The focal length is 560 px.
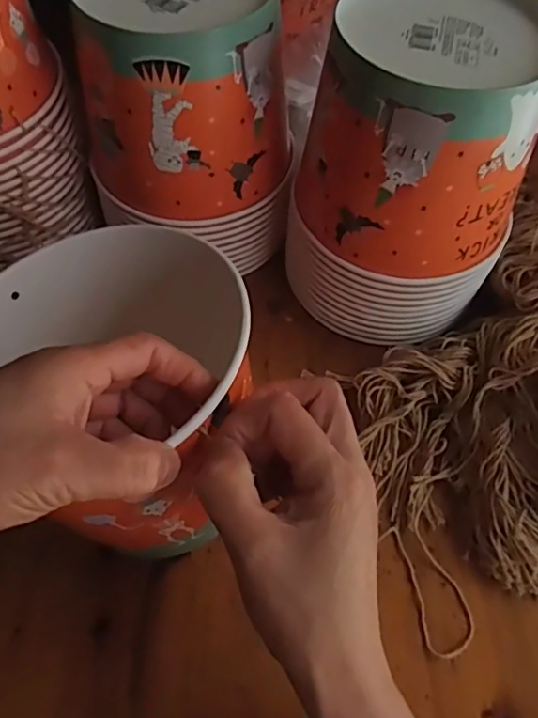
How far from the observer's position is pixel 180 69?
0.32 meters

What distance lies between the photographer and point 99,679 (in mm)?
336

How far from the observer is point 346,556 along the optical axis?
225mm

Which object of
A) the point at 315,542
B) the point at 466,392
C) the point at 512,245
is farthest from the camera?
the point at 512,245

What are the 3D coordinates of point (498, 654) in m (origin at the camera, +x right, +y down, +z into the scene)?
(0.135, 0.174, 0.343)

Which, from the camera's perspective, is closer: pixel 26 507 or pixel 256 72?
pixel 26 507

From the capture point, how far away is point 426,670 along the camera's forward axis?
0.34m

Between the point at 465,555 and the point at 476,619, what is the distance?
0.122ft

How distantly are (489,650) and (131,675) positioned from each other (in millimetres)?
211

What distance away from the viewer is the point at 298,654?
222 mm

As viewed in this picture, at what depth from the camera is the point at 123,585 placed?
0.36 metres

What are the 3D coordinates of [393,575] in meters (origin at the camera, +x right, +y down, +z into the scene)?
(0.079, 0.137, 0.365)

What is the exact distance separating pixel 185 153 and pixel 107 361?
199mm

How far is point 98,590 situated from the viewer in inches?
14.00

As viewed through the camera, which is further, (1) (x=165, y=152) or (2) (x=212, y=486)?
(1) (x=165, y=152)

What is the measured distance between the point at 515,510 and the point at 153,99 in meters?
0.34

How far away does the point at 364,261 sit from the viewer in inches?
14.92

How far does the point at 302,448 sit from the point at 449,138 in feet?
0.61

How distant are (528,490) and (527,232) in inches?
7.87

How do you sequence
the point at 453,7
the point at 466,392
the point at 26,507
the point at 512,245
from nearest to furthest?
the point at 26,507, the point at 453,7, the point at 466,392, the point at 512,245

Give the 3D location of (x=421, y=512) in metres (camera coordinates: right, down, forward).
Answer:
(0.102, 0.103, 0.384)

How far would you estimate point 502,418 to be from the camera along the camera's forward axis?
381mm

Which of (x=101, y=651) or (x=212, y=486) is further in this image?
(x=101, y=651)
